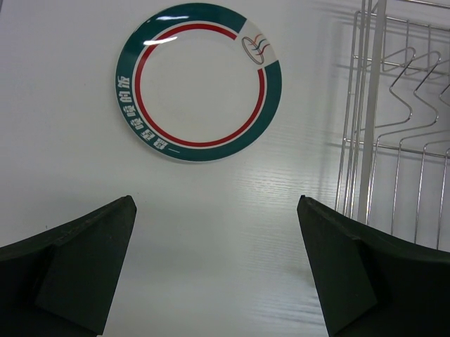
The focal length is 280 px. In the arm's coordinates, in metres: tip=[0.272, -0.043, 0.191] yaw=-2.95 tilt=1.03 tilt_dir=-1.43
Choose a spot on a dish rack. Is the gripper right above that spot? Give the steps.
Dish rack: pixel (394, 184)
Spot straight below the gripper: (208, 208)
Gap right in the image ≈ 0.238 m
Gap up in the image ≈ 0.028 m
Image right, in the arm's axes = (cos(yaw), sin(yaw)) = (cos(-2.95), sin(-2.95)) = (-0.982, -0.190)
Image up, in the arm's axes = (-sin(yaw), cos(yaw)) = (0.190, -0.982)
Move = gap right · image right + gap up · image up = 0.238 · (-0.982, -0.190) + 0.028 · (0.190, -0.982) = (-0.228, -0.073) m
New position = tip + move = (0.272, -0.043) + (-0.228, -0.073) = (0.044, -0.116) m
Length of the move = √((-0.228)² + (-0.073)²) = 0.239 m
Lined up (within 0.02 m)? 0.239 ≥ 0.02, so no
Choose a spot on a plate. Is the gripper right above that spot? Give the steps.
Plate: pixel (199, 71)
Spot straight below the gripper: (208, 208)
Gap right in the image ≈ -0.013 m
Gap up in the image ≈ 0.170 m
Image right, in the arm's axes = (cos(yaw), sin(yaw)) = (cos(-2.95), sin(-2.95)) = (-0.982, -0.190)
Image up, in the arm's axes = (-sin(yaw), cos(yaw)) = (0.190, -0.982)
Move = gap right · image right + gap up · image up = -0.013 · (-0.982, -0.190) + 0.170 · (0.190, -0.982) = (0.045, -0.164) m
New position = tip + move = (0.272, -0.043) + (0.045, -0.164) = (0.317, -0.207) m
Length of the move = √(0.045² + (-0.164)²) = 0.170 m
Lined up (within 0.02 m)? 0.170 ≥ 0.02, so no
